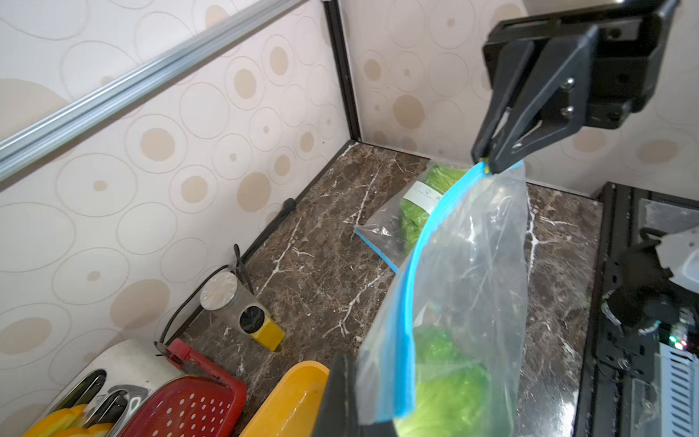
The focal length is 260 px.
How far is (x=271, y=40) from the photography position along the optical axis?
620 mm

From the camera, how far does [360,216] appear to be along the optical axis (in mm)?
715

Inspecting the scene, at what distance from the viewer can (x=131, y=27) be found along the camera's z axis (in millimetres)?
418

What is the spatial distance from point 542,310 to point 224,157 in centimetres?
73.1

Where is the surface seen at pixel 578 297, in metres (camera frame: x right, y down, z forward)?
(0.430, 0.138, 0.486)

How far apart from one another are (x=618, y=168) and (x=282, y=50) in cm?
83.7

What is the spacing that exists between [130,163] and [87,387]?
1.089 feet

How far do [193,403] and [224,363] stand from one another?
0.538 feet

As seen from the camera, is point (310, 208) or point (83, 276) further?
point (310, 208)

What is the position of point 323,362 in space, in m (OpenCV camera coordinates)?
(-0.050, 0.261, 0.511)

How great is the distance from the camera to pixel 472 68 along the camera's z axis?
0.62m

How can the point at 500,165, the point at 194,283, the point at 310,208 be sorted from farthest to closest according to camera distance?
the point at 310,208
the point at 194,283
the point at 500,165

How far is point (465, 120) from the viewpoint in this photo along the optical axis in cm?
72.3

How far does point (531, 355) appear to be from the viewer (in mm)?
448

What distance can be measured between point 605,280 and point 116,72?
91.5 cm

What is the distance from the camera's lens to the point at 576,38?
0.499ft

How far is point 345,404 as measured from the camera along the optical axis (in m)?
0.07

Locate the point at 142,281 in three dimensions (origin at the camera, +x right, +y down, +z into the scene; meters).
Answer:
(-0.434, 0.124, 0.556)

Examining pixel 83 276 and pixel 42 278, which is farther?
pixel 83 276

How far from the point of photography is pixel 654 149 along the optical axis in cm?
53.2

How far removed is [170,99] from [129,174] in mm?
151

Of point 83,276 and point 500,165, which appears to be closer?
point 500,165

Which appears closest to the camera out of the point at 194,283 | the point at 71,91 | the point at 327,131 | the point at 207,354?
the point at 71,91
